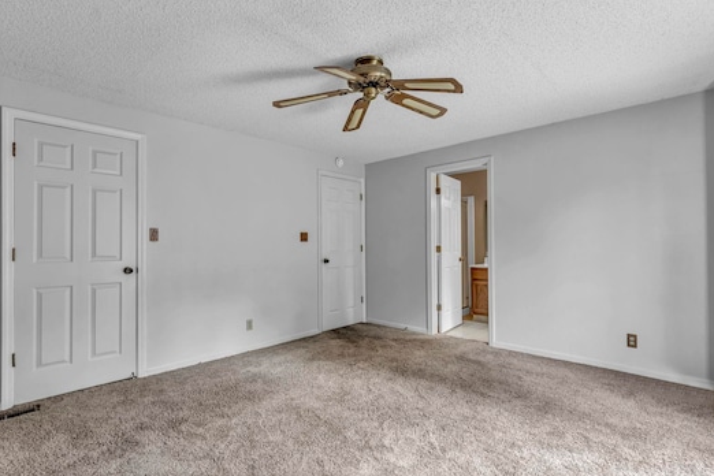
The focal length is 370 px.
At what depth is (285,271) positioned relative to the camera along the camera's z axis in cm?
440

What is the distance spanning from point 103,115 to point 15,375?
2.10 m

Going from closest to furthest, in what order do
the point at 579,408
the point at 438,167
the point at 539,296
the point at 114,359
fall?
the point at 579,408 < the point at 114,359 < the point at 539,296 < the point at 438,167

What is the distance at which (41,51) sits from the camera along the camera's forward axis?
2.30 meters

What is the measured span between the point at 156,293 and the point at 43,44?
201 cm

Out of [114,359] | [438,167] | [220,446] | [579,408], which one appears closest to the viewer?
[220,446]

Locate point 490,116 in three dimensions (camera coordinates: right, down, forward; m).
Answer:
(1.28, -1.16, 3.54)

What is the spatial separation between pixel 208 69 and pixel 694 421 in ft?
13.1

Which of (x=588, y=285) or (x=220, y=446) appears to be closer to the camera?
(x=220, y=446)

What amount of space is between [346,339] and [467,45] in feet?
11.0

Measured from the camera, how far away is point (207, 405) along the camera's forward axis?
2.63m

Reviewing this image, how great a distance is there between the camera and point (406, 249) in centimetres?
499

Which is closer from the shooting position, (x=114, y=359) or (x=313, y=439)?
(x=313, y=439)

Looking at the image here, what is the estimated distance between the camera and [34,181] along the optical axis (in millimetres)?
2740

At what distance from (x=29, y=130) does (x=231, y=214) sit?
1.69m

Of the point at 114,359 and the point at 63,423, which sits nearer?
the point at 63,423

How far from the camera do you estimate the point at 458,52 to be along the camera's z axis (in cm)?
236

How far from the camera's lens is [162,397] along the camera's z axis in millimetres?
2773

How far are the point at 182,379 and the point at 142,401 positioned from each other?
1.50 feet

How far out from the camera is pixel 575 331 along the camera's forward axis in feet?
11.7

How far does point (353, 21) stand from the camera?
2013mm

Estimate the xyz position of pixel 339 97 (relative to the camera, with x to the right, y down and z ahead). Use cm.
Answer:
(-14, -114, 302)

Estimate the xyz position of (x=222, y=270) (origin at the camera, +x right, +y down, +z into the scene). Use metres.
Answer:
(-1.41, 0.34, 3.81)
